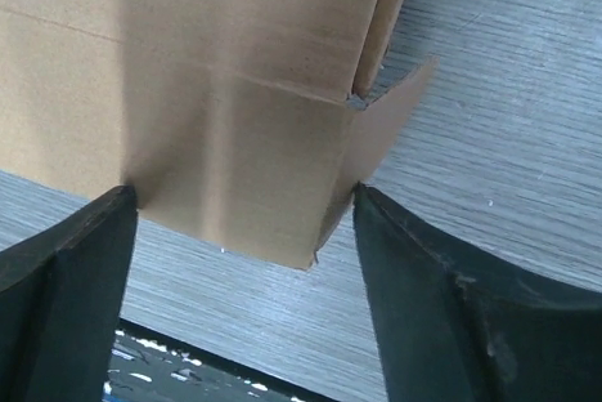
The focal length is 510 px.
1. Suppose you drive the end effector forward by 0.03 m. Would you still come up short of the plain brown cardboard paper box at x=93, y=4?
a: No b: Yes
a: No
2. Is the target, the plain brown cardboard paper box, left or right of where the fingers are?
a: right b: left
b: left
